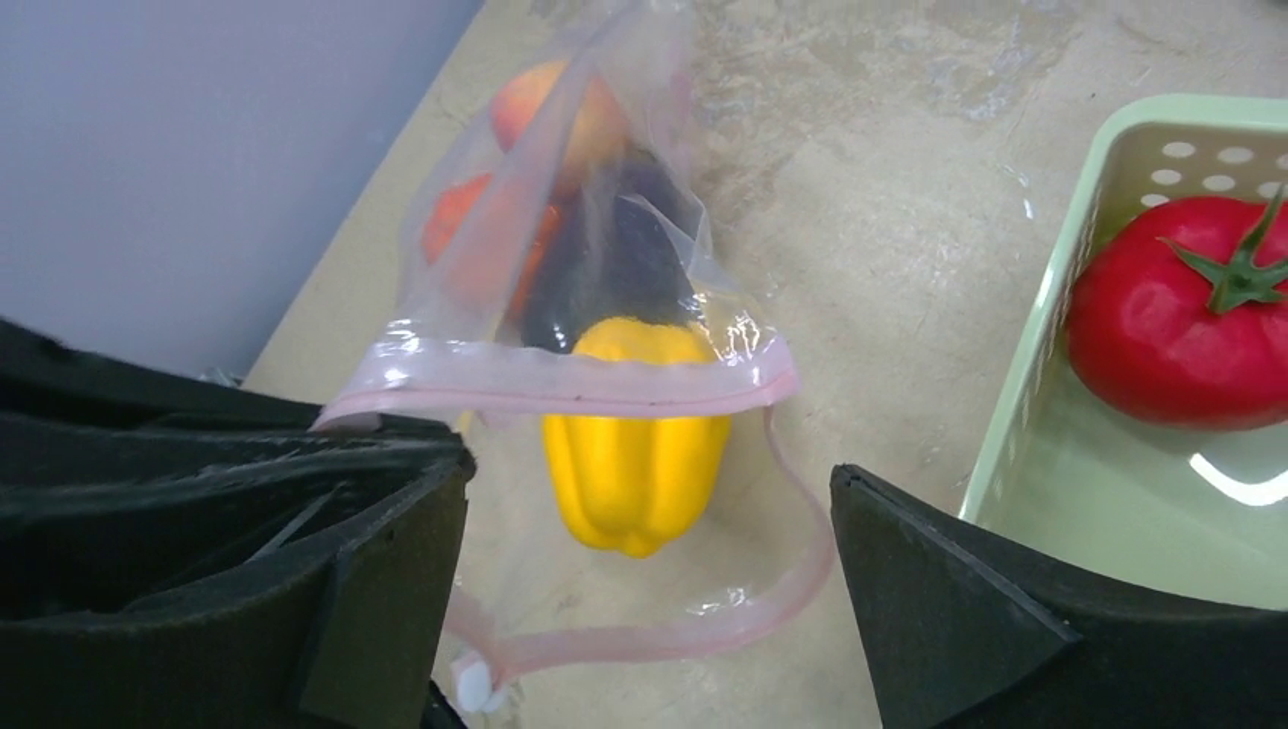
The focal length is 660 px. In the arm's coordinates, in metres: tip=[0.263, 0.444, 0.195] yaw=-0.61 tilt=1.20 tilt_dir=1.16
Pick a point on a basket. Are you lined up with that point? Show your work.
Basket: pixel (1182, 145)
Going straight down, the gripper lands at: (825, 549)
Gap right in the picture ≈ 0.144 m
Gap up in the picture ≈ 0.115 m
Picture right, in the arm's axes = (cos(yaw), sin(yaw)) = (cos(-0.61), sin(-0.61)) = (0.820, -0.573)
Picture up, in the arm's axes = (-sin(yaw), cos(yaw)) = (0.573, 0.820)
Move = gap right × picture right + gap up × picture up = 0.144 × (0.820, -0.573) + 0.115 × (0.573, 0.820) = (0.184, 0.012) m
Target = tip + move = (0.263, 0.444) + (0.184, 0.012) = (0.447, 0.456) m
Length of the move = √(0.184² + 0.012²) = 0.184 m
Lined up (within 0.02 m)? 0.184 ≥ 0.02, so no
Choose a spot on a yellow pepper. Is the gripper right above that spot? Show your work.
Yellow pepper: pixel (632, 467)
Going straight down, the gripper lands at: (825, 549)
Gap right in the picture ≈ -0.044 m
Gap up in the picture ≈ 0.023 m
Picture right, in the arm's axes = (cos(yaw), sin(yaw)) = (cos(-0.61), sin(-0.61)) = (0.820, -0.573)
Picture up, in the arm's axes = (-sin(yaw), cos(yaw)) = (0.573, 0.820)
Move = gap right × picture right + gap up × picture up = -0.044 × (0.820, -0.573) + 0.023 × (0.573, 0.820) = (-0.023, 0.044) m
Target = tip + move = (0.263, 0.444) + (-0.023, 0.044) = (0.240, 0.488) m
Length of the move = √((-0.023)² + 0.044²) = 0.050 m
Lined up (within 0.02 m)? 0.050 ≥ 0.02, so no
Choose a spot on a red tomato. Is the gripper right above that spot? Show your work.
Red tomato: pixel (1177, 310)
Going straight down, the gripper lands at: (825, 549)
Gap right in the picture ≈ 0.132 m
Gap up in the picture ≈ 0.061 m
Picture right, in the arm's axes = (cos(yaw), sin(yaw)) = (cos(-0.61), sin(-0.61)) = (0.820, -0.573)
Picture up, in the arm's axes = (-sin(yaw), cos(yaw)) = (0.573, 0.820)
Move = gap right × picture right + gap up × picture up = 0.132 × (0.820, -0.573) + 0.061 × (0.573, 0.820) = (0.143, -0.026) m
Target = tip + move = (0.263, 0.444) + (0.143, -0.026) = (0.406, 0.418) m
Length of the move = √(0.143² + (-0.026)²) = 0.145 m
Lined up (within 0.02 m)? 0.145 ≥ 0.02, so no
